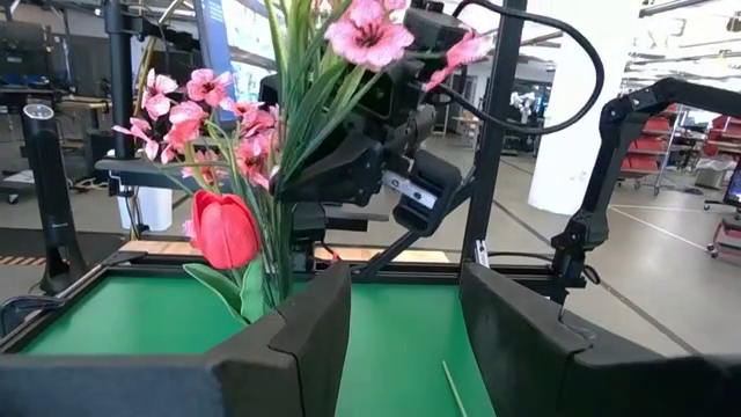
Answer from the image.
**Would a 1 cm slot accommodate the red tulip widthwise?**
no

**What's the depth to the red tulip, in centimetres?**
~20.2 cm

